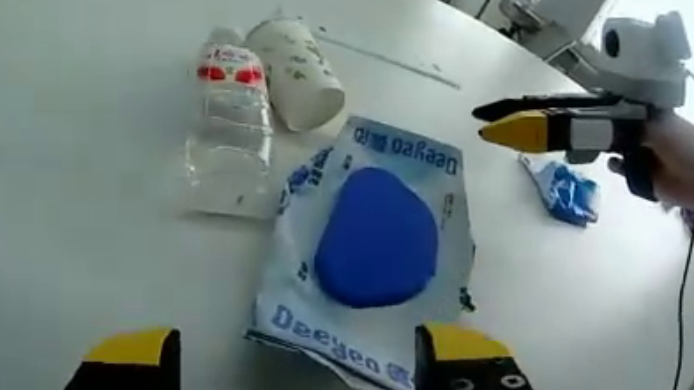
Prompt: Rotate this image 180 degrees: would the paper cup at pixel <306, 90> then appear higher than the small blue packet at pixel <567, 193>?
Response: No

Prompt: After swapping the small bottle at pixel <230, 136> with the small blue packet at pixel <567, 193>, is the small blue packet at pixel <567, 193> on the left or right side of the small bottle at pixel <230, 136>, as seen by the camera?
Response: Left

Prompt: To make the centring error on the small blue packet at pixel <567, 193> worse, should the camera be rotated left or right?
Response: Left

Prompt: First claim: the small blue packet at pixel <567, 193> is not nearer the camera than the small bottle at pixel <230, 136>. Second claim: the small bottle at pixel <230, 136> is not nearer the camera than the small blue packet at pixel <567, 193>. Which is mistaken, the second claim or the first claim?
Response: The second claim

Prompt: Is there more horizontal room between the small bottle at pixel <230, 136> and the left edge of the photo than between it and the right edge?
Response: No

